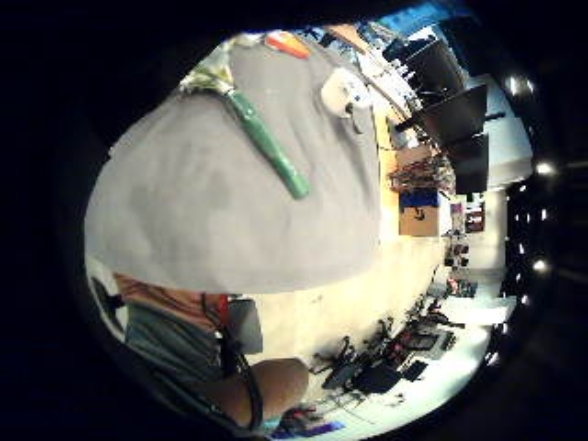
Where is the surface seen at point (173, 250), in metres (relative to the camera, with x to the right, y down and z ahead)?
(-0.175, 0.071, 0.154)

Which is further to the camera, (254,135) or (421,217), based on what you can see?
(421,217)

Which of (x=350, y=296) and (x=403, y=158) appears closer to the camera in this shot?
(x=403, y=158)

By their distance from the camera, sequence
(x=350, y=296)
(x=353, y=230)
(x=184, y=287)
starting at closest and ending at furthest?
1. (x=184, y=287)
2. (x=353, y=230)
3. (x=350, y=296)

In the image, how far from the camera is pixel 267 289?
21.1 cm

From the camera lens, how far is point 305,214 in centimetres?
26.0

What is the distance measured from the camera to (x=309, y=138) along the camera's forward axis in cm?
28.1

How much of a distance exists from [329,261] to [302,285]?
7.4 centimetres

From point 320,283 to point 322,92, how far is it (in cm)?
45.0

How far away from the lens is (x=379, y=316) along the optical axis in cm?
121.1

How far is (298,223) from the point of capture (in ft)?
0.822

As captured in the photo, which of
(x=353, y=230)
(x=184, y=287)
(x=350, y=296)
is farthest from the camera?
(x=350, y=296)

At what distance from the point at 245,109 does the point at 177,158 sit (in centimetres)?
13.7

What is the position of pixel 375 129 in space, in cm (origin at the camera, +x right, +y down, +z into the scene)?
(26.1, -23.7, 40.1)

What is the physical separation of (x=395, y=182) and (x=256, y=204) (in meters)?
0.404

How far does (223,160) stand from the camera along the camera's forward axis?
0.200 m

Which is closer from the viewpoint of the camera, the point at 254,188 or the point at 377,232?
the point at 254,188

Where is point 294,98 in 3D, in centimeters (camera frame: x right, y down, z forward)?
(-0.4, -23.1, 27.5)

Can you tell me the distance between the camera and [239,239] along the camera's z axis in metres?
0.202

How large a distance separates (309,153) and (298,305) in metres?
1.002

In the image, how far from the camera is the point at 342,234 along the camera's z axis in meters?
0.295

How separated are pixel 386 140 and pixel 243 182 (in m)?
0.486

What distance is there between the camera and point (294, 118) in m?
0.268
